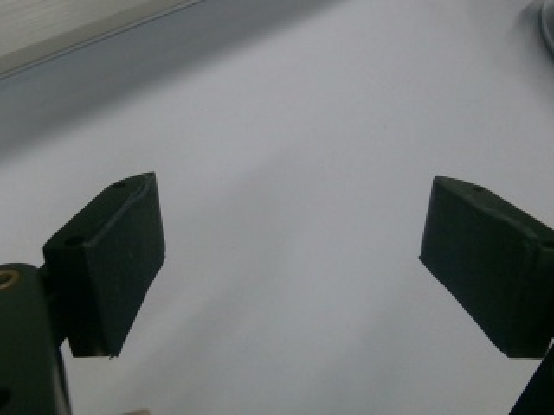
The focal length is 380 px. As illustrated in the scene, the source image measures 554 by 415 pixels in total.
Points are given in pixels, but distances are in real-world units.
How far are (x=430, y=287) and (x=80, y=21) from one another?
0.792 ft

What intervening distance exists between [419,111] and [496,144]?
0.057m

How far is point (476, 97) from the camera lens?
273 mm

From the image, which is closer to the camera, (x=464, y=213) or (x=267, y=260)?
(x=464, y=213)

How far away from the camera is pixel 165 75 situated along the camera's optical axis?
219 mm

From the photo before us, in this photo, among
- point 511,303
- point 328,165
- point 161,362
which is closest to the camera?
point 511,303

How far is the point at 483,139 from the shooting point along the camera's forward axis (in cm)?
25.7

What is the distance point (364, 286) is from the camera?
19.3 centimetres

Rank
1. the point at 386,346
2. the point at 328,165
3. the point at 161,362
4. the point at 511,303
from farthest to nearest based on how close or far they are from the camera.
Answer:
the point at 328,165 > the point at 386,346 > the point at 161,362 > the point at 511,303

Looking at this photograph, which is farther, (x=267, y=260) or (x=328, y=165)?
(x=328, y=165)

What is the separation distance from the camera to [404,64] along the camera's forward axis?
271mm

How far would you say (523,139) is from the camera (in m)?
0.266

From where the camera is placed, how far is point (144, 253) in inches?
3.72

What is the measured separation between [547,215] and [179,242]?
0.228 m

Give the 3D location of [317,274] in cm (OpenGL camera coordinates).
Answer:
(2.0, -3.4, -19.0)

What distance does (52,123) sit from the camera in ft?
0.622

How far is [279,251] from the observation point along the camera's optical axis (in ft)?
0.622

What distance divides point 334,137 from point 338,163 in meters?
0.018

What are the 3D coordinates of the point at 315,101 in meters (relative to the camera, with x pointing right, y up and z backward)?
(0.024, 0.067, -0.238)

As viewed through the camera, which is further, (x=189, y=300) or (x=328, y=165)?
(x=328, y=165)

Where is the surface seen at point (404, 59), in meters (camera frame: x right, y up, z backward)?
(0.092, 0.107, -0.273)

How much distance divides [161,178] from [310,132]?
0.303 ft

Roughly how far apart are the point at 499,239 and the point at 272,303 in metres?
0.115
